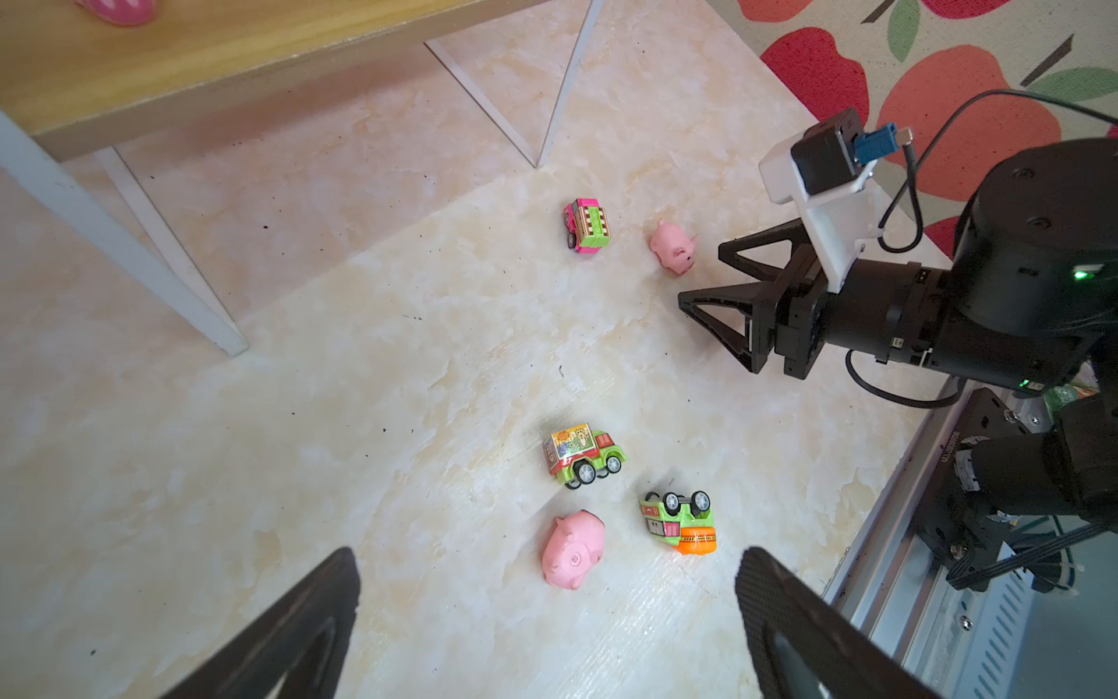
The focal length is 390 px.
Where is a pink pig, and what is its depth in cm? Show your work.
Position in the image: (572, 554)
Opposite edges: (549, 540), (600, 558)
Span in the image = √((600 − 549)² + (558 − 540)²) = 54 px
Actual span ≈ 3.4 cm
Depth = focal length × actual span / span in the image = 390 × 3.4 / 54 = 24.6 cm
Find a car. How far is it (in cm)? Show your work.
Position in the image: (681, 518)
Opposite edges: (647, 524), (713, 522)
Span in the image = √((713 − 647)² + (524 − 522)²) = 66 px
Actual span ≈ 4.7 cm
Depth = focal length × actual span / span in the image = 390 × 4.7 / 66 = 27.8 cm
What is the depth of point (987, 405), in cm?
40.6
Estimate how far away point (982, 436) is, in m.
0.386
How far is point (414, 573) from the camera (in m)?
0.243
